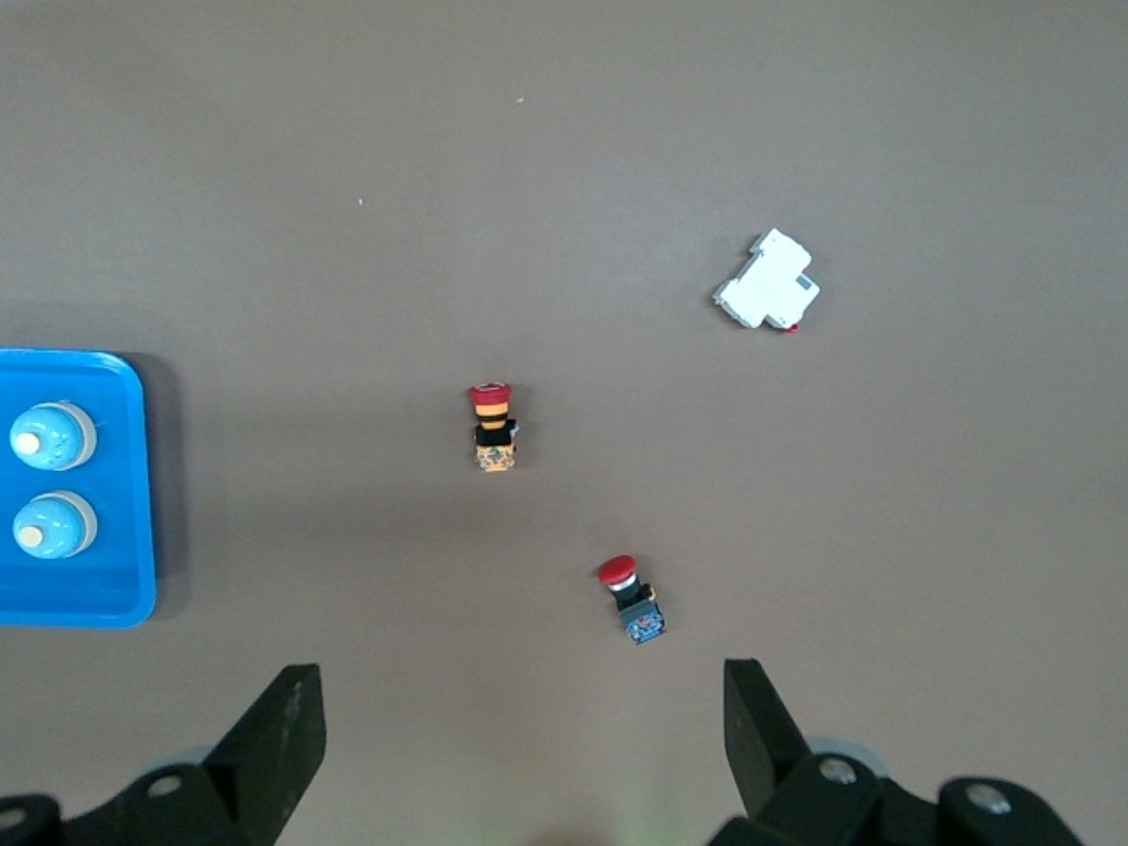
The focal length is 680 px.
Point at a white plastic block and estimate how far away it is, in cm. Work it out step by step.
Location: (769, 289)
Edge pixels: (743, 323), (803, 249)
Size in pixels = √((803 − 743)² + (323 − 249)²) = 95 px
Real size ≈ 8.0 cm
Depth = focal length × real size / size in pixels = 680 × 8.0 / 95 = 57.3 cm
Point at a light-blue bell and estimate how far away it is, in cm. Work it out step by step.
Location: (53, 436)
Edge pixels: (52, 402), (52, 469)
Size in pixels = 469 − 402 = 67 px
Real size ≈ 6.1 cm
Depth = focal length × real size / size in pixels = 680 × 6.1 / 67 = 61.9 cm
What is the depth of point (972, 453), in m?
0.644
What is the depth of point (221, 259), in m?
0.617
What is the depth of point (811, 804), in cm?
9.7
